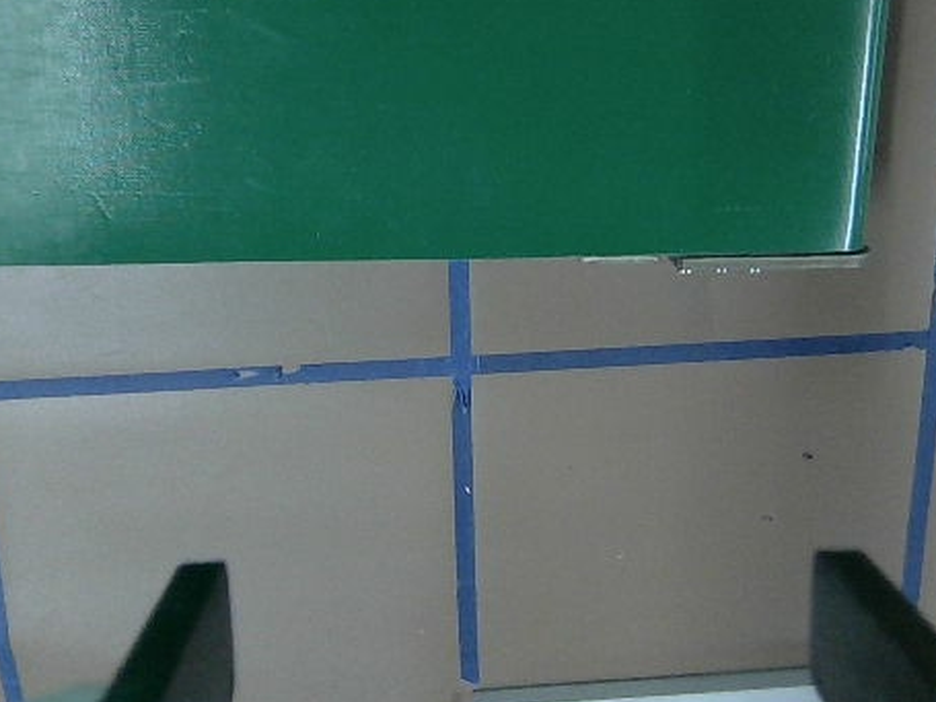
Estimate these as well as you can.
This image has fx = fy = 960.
Lining up the fingers on the long dark green conveyor belt at x=379, y=58 means moving them 3.7 centimetres to the left and 10.0 centimetres up.
